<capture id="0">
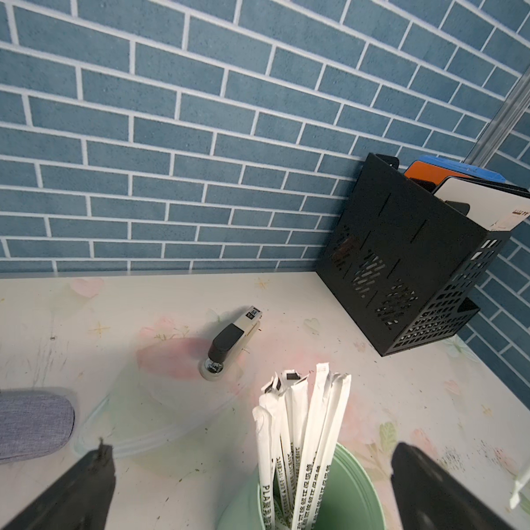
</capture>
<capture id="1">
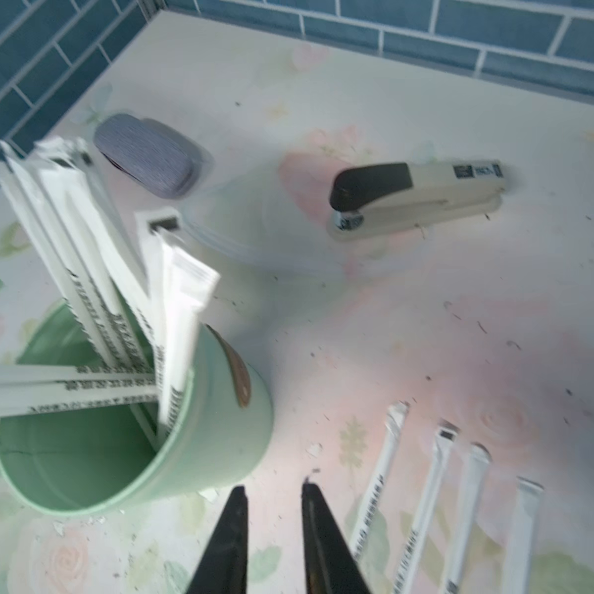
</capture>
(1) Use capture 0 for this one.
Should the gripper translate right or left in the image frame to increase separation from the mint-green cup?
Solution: left
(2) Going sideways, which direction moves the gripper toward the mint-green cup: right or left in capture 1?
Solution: left
